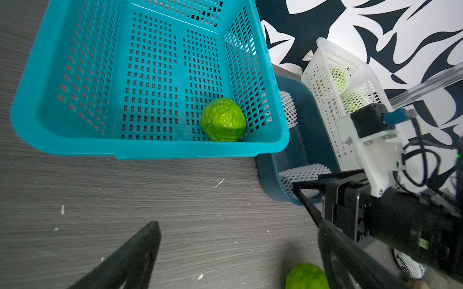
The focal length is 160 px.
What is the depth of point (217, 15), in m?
0.36
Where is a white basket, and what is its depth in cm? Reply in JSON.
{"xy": [362, 89], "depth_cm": 43.9}
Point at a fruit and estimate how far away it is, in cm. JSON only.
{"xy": [222, 117], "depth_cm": 23.7}
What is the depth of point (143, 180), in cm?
22.2
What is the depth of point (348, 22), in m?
0.41
